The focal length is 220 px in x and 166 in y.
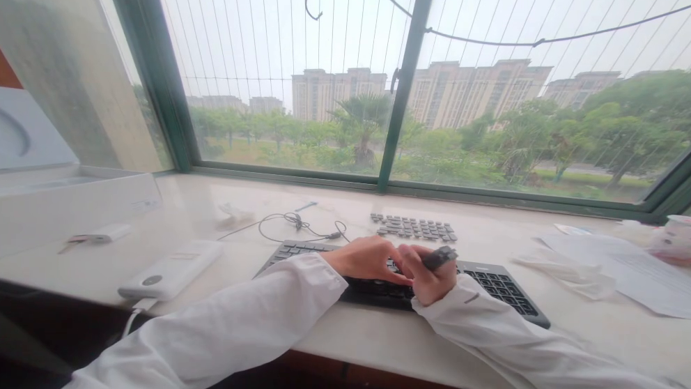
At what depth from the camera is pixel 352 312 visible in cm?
26.6

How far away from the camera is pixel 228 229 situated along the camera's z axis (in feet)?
1.593

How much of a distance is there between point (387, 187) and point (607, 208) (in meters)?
0.801

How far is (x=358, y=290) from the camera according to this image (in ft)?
0.992

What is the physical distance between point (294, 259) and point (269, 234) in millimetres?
246

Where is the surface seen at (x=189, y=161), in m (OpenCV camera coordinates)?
(-0.752, -0.208, 1.074)

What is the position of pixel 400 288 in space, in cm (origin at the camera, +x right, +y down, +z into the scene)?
(8.3, 18.6, 30.3)

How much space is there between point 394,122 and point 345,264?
0.669 metres

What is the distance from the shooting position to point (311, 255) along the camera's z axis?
29.7cm

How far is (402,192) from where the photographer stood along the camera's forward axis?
2.876 feet

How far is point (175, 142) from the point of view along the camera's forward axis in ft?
3.321

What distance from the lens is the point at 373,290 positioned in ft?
0.992

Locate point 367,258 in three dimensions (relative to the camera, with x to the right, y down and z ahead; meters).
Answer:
(0.032, 0.121, 0.295)

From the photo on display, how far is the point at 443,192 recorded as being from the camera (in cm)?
88.5

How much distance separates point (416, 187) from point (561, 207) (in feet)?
1.773

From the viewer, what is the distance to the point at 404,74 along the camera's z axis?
27.77 inches

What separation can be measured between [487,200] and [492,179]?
5644mm
